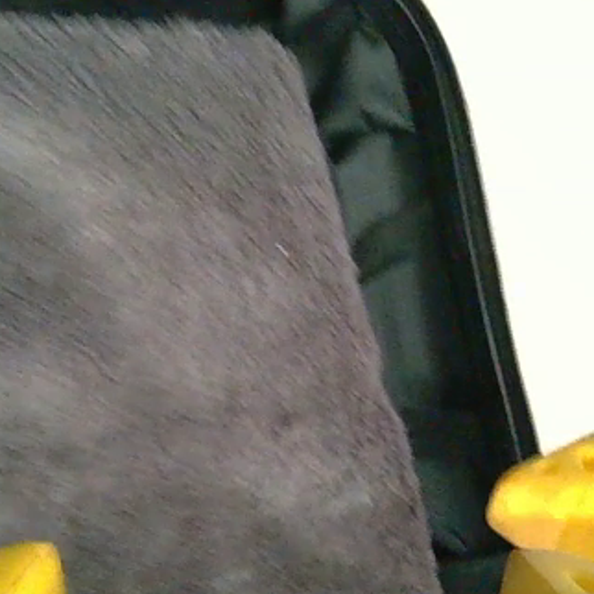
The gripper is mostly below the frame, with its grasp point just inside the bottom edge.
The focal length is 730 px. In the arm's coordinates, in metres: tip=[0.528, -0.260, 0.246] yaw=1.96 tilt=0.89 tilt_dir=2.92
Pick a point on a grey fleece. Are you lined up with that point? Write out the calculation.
Grey fleece: at (28, 292)
Where the gripper would land if lowered straight down: (51, 541)
Error right in the image ≈ -0.012 m
Error up in the image ≈ 0.056 m
Image right, in the arm's axes = (cos(yaw), sin(yaw)) = (cos(1.96), sin(1.96)) = (-0.379, 0.925)
Image up, in the arm's axes = (-sin(yaw), cos(yaw)) = (-0.925, -0.379)
Move = error right × image right + error up × image up = -0.012 × (-0.379, 0.925) + 0.056 × (-0.925, -0.379) = (-0.047, -0.032) m
New position = tip + move = (0.528, -0.260) + (-0.047, -0.032) = (0.481, -0.292) m
Distance to move = √((-0.047)² + (-0.032)²) = 0.057 m
Lined up (within 0.02 m)? 0.057 ≥ 0.02, so no
